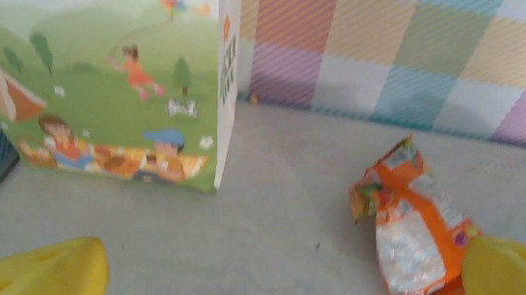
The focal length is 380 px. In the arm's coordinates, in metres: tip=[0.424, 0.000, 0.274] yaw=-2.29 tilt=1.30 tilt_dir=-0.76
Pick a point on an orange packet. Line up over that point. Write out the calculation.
Orange packet: pixel (418, 225)
Where the gripper would land: below the picture
Offset right in the picture ≈ 0.154 m
Offset up in the picture ≈ 0.143 m
Picture right, in the arm's axes = (cos(yaw), sin(yaw)) = (cos(-2.29), sin(-2.29)) = (-0.659, -0.752)
Picture up, in the arm's axes = (-sin(yaw), cos(yaw)) = (0.752, -0.659)
Move = offset right * picture right + offset up * picture up = 0.154 * (-0.659, -0.752) + 0.143 * (0.752, -0.659) = (0.006, -0.210) m
Goal = tip + move = (0.424, 0.000) + (0.006, -0.210) = (0.430, -0.210) m
Length of the move = sqrt(0.006^2 + (-0.210)^2) = 0.210 m
Lined up before moving (within 0.02 m)? 0.210 >= 0.02, so no
